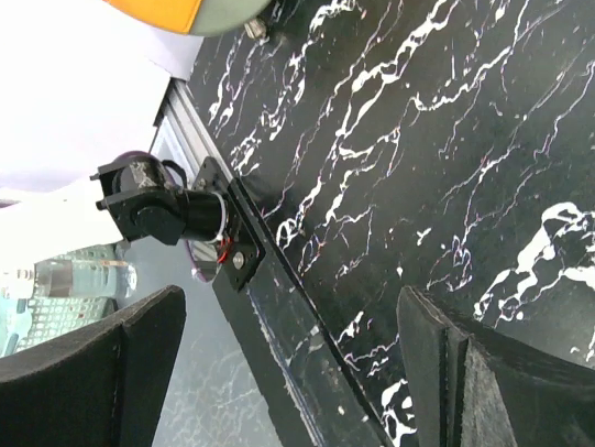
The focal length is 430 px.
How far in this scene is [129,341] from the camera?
3.91 inches

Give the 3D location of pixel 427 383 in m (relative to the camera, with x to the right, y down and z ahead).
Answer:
(0.034, 0.042, 0.111)

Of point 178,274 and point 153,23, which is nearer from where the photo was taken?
point 153,23

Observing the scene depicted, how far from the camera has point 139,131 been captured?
774 mm

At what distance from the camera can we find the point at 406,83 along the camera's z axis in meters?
0.355

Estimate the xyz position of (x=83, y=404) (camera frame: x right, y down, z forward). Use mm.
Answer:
(-40, 33, 79)

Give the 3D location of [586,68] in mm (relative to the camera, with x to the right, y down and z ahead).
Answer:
(171, -91, 250)

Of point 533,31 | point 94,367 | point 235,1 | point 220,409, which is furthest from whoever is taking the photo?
point 220,409

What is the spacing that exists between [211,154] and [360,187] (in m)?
0.295

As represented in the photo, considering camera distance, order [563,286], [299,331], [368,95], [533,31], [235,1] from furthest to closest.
[235,1]
[299,331]
[368,95]
[533,31]
[563,286]

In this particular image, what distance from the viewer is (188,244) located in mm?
633

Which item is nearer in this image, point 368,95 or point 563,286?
point 563,286

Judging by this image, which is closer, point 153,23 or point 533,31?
point 533,31

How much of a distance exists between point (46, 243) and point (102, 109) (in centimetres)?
35.2

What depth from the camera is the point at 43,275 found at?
712mm

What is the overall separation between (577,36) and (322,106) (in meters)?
0.229

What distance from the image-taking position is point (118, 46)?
2.184ft

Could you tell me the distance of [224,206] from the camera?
532mm

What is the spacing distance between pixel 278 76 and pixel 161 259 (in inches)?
14.71

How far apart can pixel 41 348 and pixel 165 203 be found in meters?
0.394

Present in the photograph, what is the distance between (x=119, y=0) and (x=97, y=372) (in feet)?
1.436

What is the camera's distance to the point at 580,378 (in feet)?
0.209

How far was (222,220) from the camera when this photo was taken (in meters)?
0.529
